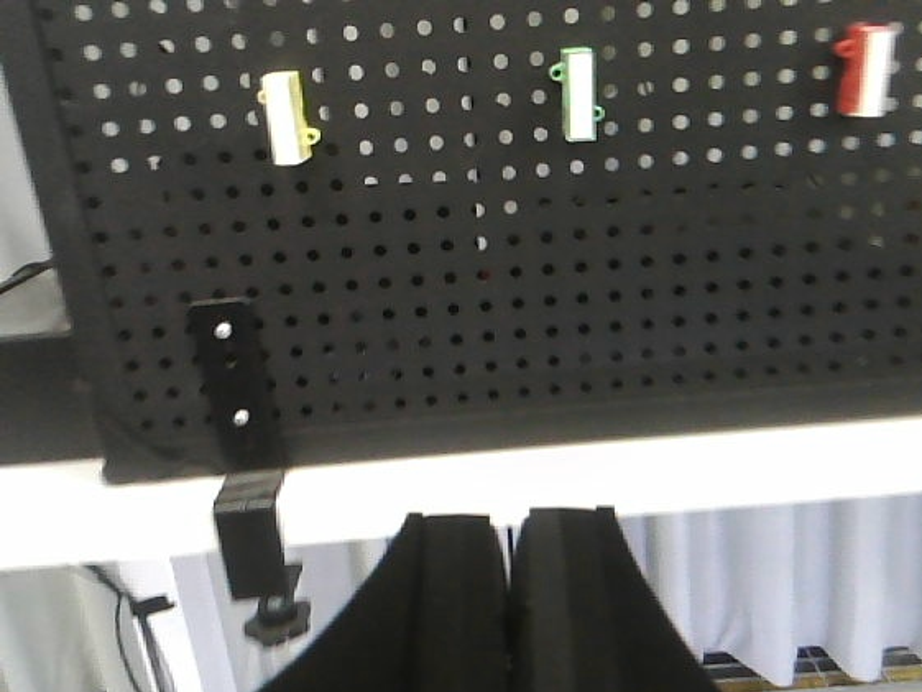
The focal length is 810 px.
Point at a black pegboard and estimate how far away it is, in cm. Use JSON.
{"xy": [465, 278], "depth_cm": 39.7}
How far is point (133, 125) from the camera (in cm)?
36.5
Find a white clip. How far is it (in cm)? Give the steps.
Location: (293, 138)
Edge pixels: (279, 72), (299, 163)
Apparent size = √((299 - 279)² + (163 - 72)²) = 93 px
Real size ≈ 3.8 cm
Distance from the camera = focal length · real size / apparent size = 810 · 3.8 / 93 = 33.1 cm
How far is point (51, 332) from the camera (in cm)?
43.4
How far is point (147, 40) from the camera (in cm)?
35.4
